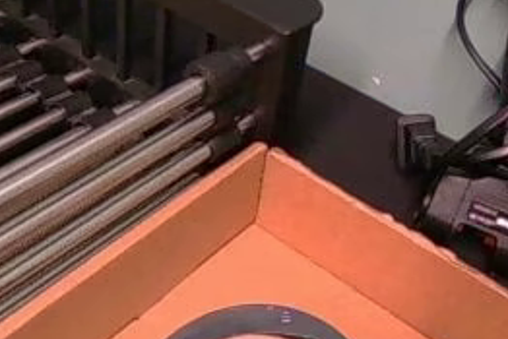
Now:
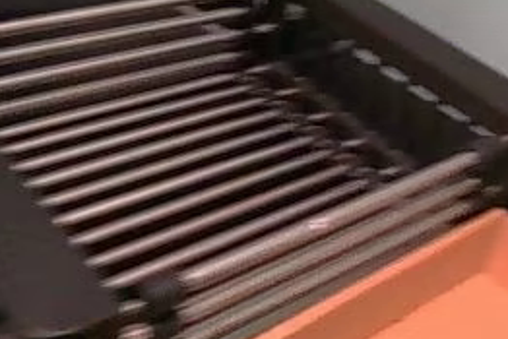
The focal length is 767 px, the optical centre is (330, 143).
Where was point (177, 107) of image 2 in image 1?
out of view
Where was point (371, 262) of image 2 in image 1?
[64, 258]
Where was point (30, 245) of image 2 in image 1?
out of view
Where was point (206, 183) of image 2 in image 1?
out of view
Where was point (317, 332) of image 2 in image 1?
out of view
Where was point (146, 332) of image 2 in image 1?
out of view
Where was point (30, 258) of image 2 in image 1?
out of view
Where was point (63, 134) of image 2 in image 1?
out of view
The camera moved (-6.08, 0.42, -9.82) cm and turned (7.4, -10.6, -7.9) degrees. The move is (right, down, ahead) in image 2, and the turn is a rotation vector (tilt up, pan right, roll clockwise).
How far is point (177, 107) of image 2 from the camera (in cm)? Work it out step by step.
In image 1: out of view, so can't triangulate
Estimated depth ~ 46.3 cm
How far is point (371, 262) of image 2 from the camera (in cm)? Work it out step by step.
In image 1: (64, 258)
Lens distortion: small
Corrected for the turn = (64, 258) rotated by (-7.4, 10.6, 7.9) degrees = (191, 326)
Parallax in x = 191 - 371 = -180 px
Pixels from centre = 191 - 330 = -139 px
Depth = (focal length * move right - pixels from centre * move ahead) / parallax = (767 * (-6.08) - (-139) * (-9.82)) / (-180) = (-4663.36 - 1364.98) / (-180) = -6028.34 / (-180) = 33.5 cm
